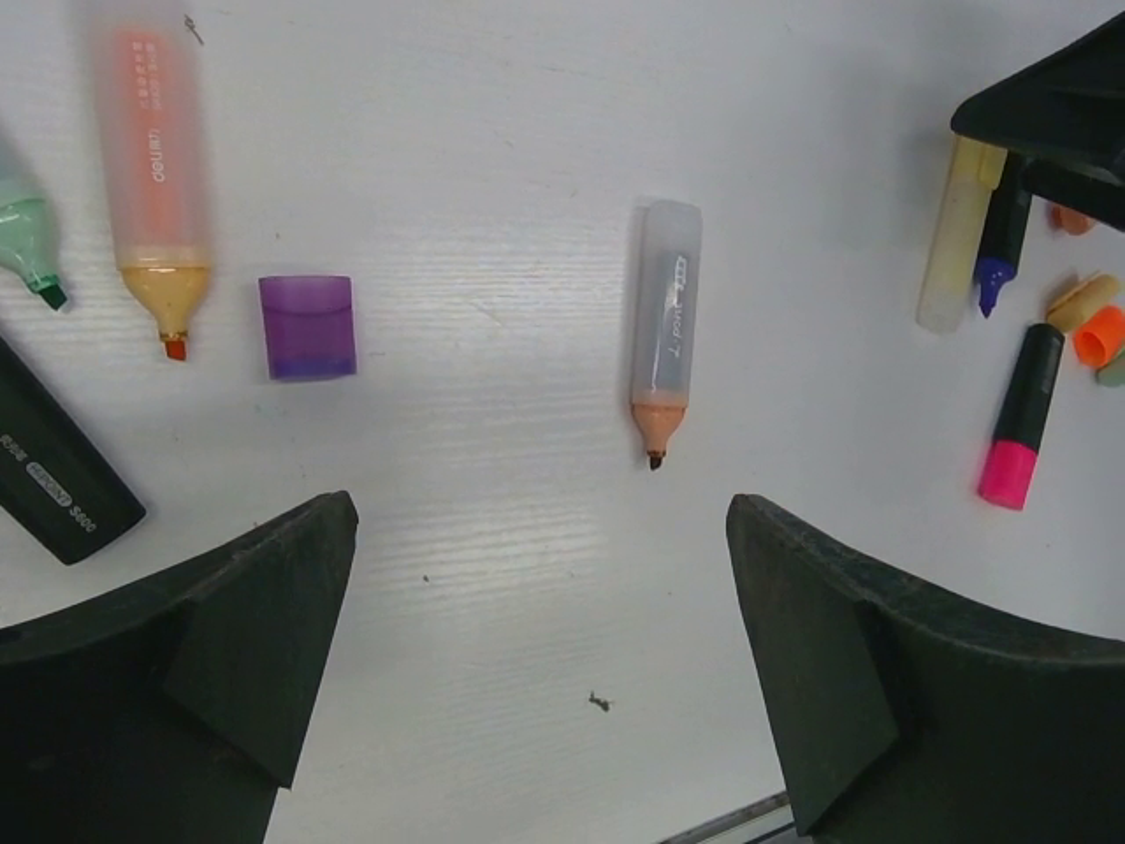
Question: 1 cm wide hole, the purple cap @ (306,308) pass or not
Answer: no

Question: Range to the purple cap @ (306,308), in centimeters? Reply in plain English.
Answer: It's 20.4 cm away.

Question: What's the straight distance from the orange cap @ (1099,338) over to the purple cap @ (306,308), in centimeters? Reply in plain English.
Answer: I get 43.4 cm.

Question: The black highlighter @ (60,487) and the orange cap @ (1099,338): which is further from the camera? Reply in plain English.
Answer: The orange cap, I'd say.

